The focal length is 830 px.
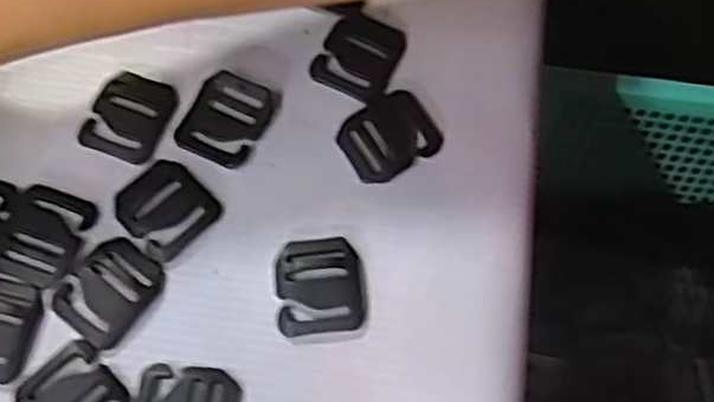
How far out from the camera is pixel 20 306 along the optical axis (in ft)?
0.992

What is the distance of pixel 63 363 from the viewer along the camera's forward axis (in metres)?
0.295

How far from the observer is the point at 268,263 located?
0.305m

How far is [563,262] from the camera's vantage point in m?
0.442

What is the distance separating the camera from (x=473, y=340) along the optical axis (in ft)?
0.957

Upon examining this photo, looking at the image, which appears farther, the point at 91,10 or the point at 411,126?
the point at 411,126

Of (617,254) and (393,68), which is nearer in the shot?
(393,68)

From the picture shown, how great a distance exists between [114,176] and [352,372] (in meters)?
0.117

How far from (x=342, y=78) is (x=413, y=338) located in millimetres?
105

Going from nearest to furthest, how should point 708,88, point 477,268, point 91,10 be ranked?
point 91,10 < point 477,268 < point 708,88

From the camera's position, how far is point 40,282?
30.5cm

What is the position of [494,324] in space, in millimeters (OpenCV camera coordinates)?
(49, 44, 294)

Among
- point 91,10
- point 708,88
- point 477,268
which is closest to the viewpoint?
point 91,10

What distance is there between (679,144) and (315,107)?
0.221 meters

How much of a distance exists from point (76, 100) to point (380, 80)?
0.119 m

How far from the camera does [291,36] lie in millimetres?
335

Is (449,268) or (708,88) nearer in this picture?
(449,268)

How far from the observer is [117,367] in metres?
0.294

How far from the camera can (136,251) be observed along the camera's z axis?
308mm

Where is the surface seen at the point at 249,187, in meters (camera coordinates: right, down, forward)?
(-0.040, -0.005, 0.315)

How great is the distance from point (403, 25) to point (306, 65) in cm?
4.3

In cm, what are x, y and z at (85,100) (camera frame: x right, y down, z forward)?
(-10.6, -3.9, 33.0)

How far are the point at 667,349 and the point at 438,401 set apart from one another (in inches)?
7.71
